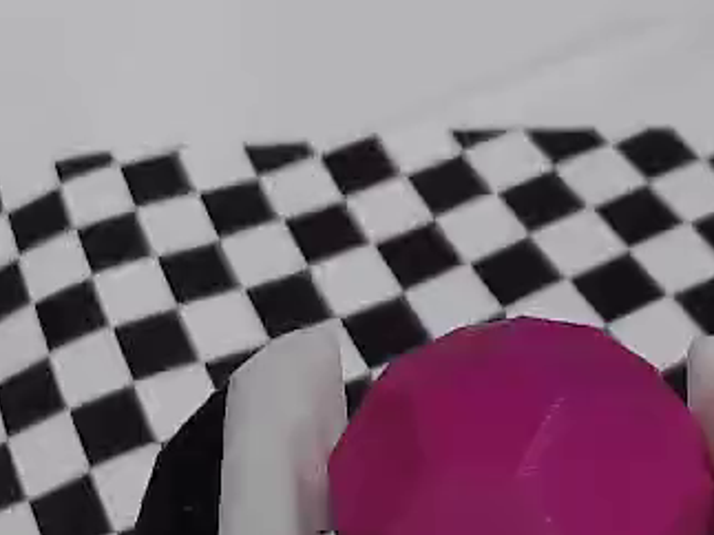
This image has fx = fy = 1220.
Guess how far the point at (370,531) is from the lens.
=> 9.9 centimetres
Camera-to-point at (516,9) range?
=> 40.8 centimetres
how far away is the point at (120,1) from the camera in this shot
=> 43.5 centimetres
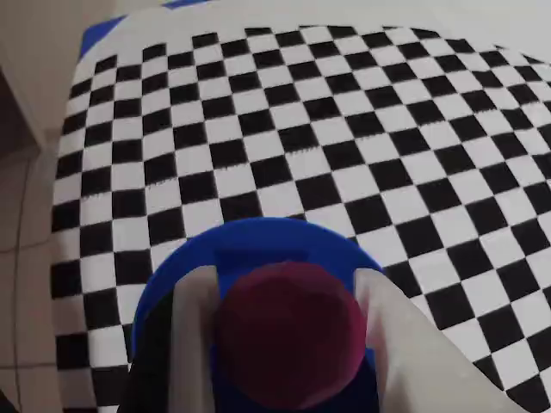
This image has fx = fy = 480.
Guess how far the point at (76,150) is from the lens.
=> 27.6 centimetres
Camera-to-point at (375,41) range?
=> 33.2 centimetres
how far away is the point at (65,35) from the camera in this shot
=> 104.0 centimetres
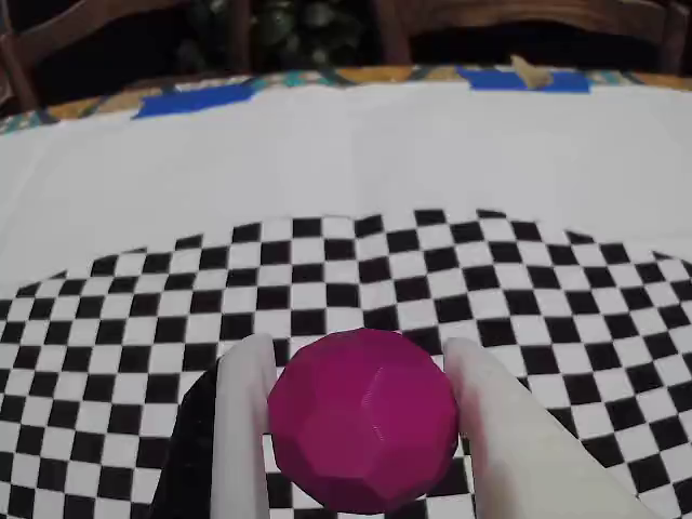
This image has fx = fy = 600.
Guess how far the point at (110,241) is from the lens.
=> 37.5 centimetres
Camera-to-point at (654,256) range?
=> 36.7 centimetres
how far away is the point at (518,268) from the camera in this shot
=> 35.0 centimetres
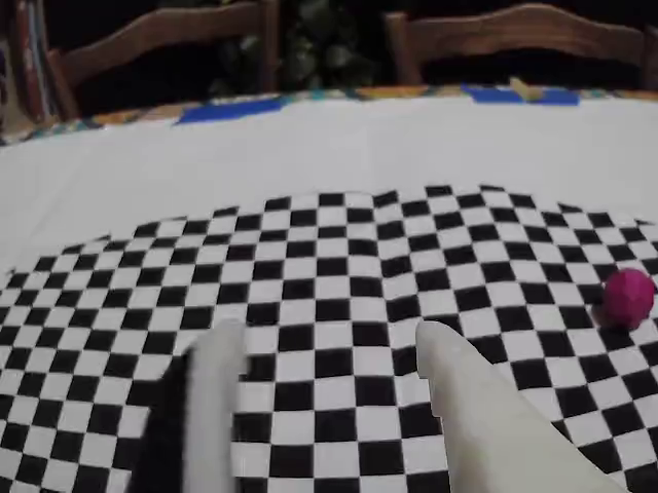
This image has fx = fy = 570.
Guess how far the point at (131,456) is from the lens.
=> 23.1 centimetres
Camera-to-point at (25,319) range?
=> 31.1 centimetres
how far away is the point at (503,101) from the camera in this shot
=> 57.6 centimetres
